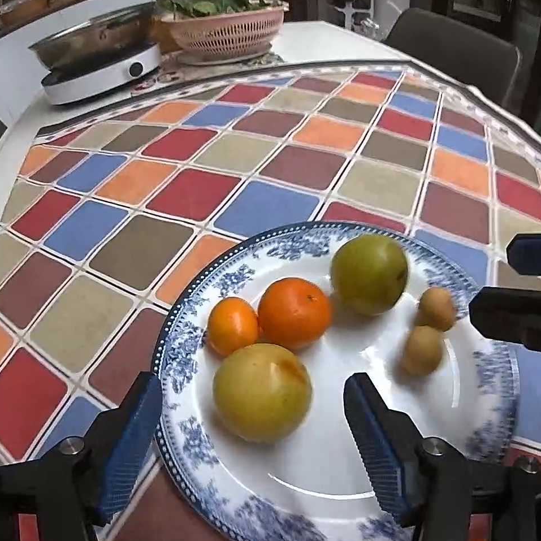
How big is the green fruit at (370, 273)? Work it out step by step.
Actual size ≈ 4.5 cm
Edges: (353, 239), (388, 309)
Size in the image = √((388 − 353)² + (309 − 239)²) = 78 px
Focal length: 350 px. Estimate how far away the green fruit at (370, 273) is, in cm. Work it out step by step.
Depth = focal length × actual size ÷ size in the image = 350 × 4.5 ÷ 78 = 20.2 cm
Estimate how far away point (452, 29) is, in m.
0.504
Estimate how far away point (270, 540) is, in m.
0.132
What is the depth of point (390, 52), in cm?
59.6
